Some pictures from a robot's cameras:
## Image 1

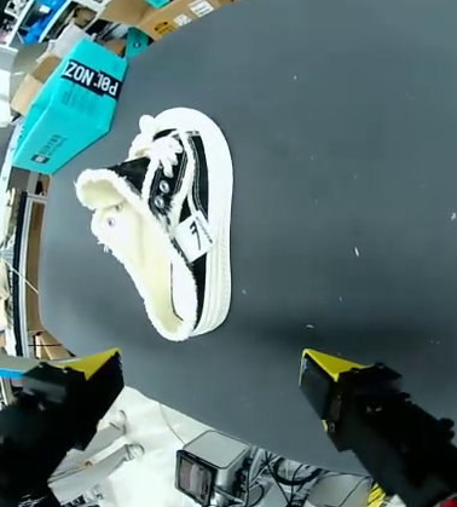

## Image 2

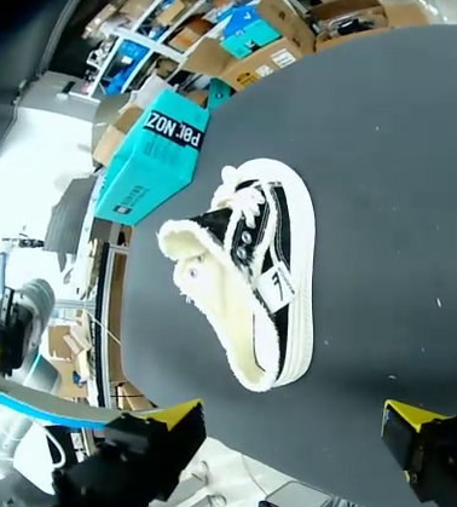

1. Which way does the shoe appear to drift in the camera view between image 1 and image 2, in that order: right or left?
right
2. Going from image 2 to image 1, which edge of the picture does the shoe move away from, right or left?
right
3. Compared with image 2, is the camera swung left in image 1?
no
